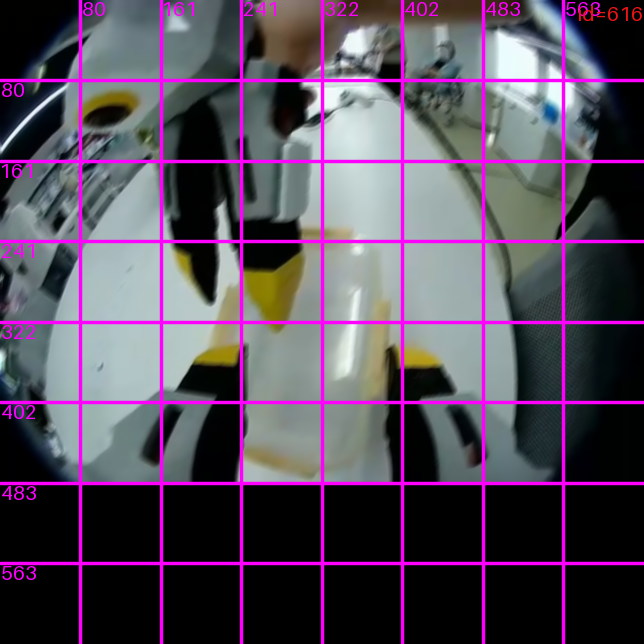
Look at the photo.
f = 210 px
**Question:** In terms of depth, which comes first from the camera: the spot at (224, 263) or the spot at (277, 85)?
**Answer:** the spot at (277, 85)

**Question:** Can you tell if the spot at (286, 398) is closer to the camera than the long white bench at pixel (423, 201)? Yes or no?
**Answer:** yes

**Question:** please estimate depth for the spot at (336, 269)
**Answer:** ~9.4 inches

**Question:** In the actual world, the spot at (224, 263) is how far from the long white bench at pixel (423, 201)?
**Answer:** ~11.6 inches

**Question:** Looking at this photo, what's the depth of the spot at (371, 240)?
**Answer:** ~10.0 inches

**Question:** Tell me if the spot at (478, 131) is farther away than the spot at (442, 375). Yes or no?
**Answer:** yes

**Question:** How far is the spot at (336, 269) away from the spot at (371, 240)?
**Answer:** ~2.3 inches

